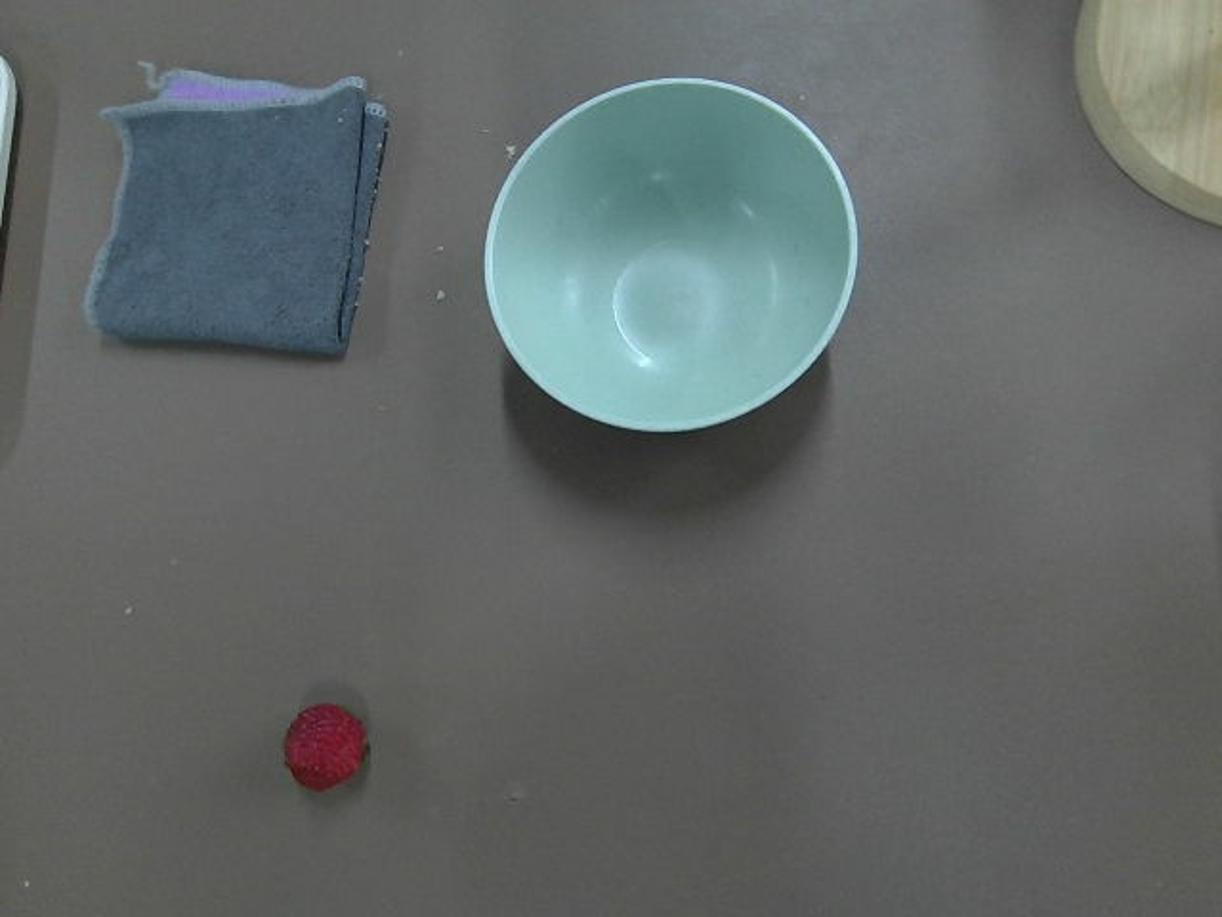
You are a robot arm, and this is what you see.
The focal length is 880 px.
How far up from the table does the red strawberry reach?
It's 1.2 inches tall.
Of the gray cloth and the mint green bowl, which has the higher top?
It's the mint green bowl.
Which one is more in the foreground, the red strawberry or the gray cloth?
The red strawberry is in front.
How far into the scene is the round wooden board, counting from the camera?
Roughly 13.7 inches.
